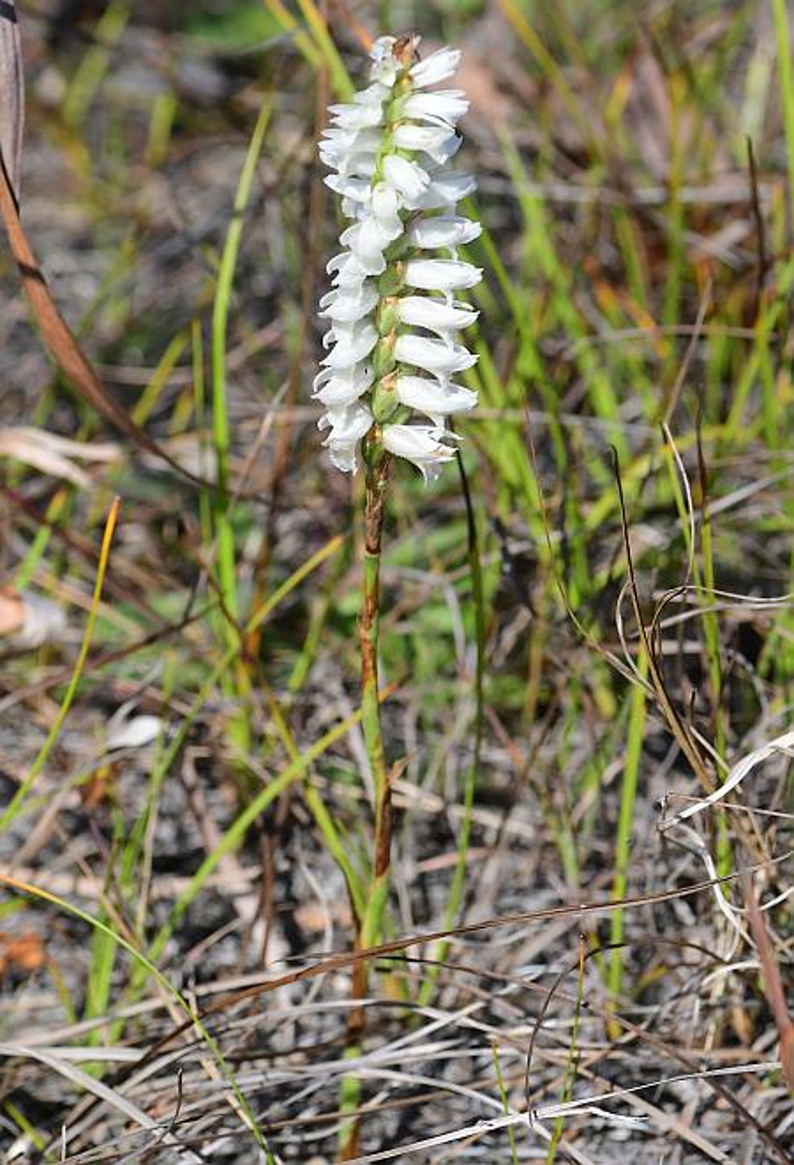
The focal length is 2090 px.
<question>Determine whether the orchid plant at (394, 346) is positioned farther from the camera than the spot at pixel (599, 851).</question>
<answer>no</answer>
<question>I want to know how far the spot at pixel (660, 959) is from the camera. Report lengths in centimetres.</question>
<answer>about 38.2 centimetres</answer>
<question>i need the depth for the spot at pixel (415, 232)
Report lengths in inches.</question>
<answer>about 11.8 inches</answer>
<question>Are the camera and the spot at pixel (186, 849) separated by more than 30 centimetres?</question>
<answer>yes</answer>
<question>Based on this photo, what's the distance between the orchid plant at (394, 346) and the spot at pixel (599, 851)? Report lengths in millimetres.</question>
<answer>about 144 millimetres</answer>
